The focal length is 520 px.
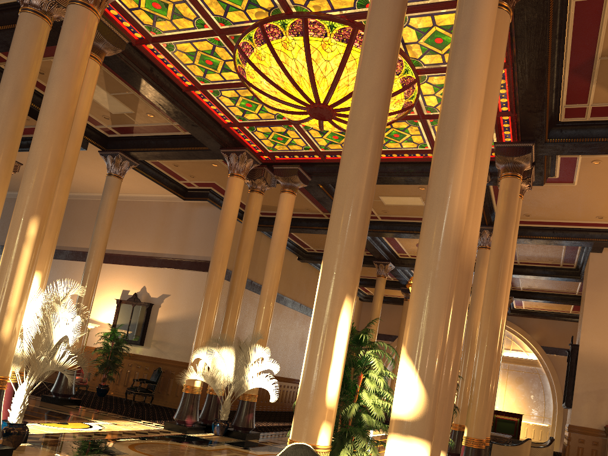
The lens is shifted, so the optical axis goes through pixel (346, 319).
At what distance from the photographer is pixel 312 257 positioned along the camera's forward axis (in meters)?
19.8

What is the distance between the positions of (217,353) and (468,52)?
7.70 m

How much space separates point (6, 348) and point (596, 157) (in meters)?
9.63

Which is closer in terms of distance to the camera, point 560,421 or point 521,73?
point 521,73

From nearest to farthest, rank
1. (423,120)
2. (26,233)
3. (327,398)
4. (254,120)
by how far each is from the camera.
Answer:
(327,398)
(26,233)
(423,120)
(254,120)

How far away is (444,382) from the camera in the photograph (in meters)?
4.67

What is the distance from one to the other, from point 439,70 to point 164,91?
4.80 metres

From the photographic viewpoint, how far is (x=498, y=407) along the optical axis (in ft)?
80.0

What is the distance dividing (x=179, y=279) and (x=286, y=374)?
21.9ft

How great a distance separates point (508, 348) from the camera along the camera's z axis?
2470 cm

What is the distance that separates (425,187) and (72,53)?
783cm

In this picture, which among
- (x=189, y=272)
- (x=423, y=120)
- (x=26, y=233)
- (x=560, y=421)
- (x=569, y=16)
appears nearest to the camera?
(x=26, y=233)

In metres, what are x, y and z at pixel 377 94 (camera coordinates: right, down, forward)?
(0.26, -1.97, 4.50)

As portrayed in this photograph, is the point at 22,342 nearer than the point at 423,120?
Yes

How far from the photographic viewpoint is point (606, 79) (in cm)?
725

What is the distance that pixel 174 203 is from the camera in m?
15.9

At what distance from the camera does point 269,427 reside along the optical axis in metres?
13.6

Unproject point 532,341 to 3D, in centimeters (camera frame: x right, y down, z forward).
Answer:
(883, 102, 2418)

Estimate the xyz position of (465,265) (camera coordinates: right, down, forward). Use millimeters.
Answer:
(1116, -511, 4811)

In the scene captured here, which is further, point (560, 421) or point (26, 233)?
point (560, 421)

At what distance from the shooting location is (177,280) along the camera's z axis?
50.4 feet

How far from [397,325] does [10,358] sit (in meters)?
22.1

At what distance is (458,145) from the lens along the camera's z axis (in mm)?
4129
